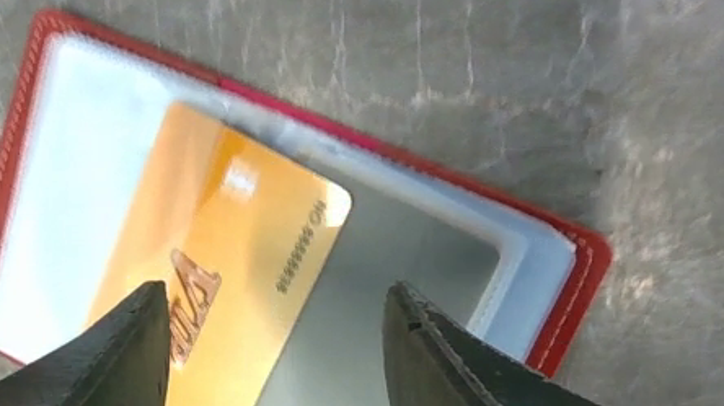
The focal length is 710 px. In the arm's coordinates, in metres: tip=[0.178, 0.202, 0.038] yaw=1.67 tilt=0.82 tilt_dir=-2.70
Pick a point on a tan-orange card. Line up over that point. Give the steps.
Tan-orange card: at (237, 217)
Where the gripper would land: (307, 274)
Offset right in the image ~ -0.019 m
Offset up in the image ~ 0.013 m
Image right, in the arm's axes = (cos(yaw), sin(yaw)) = (cos(1.67), sin(1.67)) = (-0.099, 0.995)
Image up, in the arm's axes = (-sin(yaw), cos(yaw)) = (-0.995, -0.099)
Move = offset right * image right + offset up * image up = -0.019 * (-0.099, 0.995) + 0.013 * (-0.995, -0.099) = (-0.011, -0.020) m
Target = tip + move = (0.178, 0.202) + (-0.011, -0.020) = (0.167, 0.182) m
Distance to move = sqrt((-0.011)**2 + (-0.020)**2) = 0.023 m
Lined up before the move (within 0.02 m)? 0.023 >= 0.02, so no
